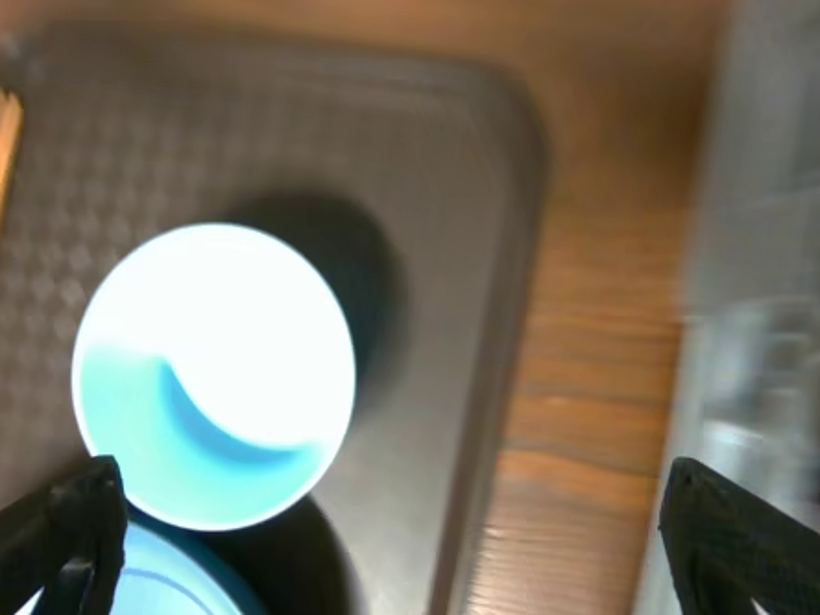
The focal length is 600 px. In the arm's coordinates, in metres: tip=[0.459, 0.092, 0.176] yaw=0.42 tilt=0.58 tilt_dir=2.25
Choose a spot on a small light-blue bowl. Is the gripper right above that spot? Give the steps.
Small light-blue bowl: pixel (213, 301)
Going straight down, the gripper lands at: (468, 419)
Offset right in the image ≈ -0.121 m
Offset up in the image ≈ 0.053 m
Image right, in the arm's axes = (cos(yaw), sin(yaw)) = (cos(0.42), sin(0.42)) = (0.913, 0.408)
Image up, in the arm's axes = (-sin(yaw), cos(yaw)) = (-0.408, 0.913)
Move = offset right × image right + offset up × image up = -0.121 × (0.913, 0.408) + 0.053 × (-0.408, 0.913) = (-0.132, -0.001) m
Target = tip + move = (0.459, 0.092) + (-0.132, -0.001) = (0.327, 0.091) m
Length of the move = √((-0.132)² + (-0.001)²) = 0.132 m
Lined up (within 0.02 m)? 0.132 ≥ 0.02, so no
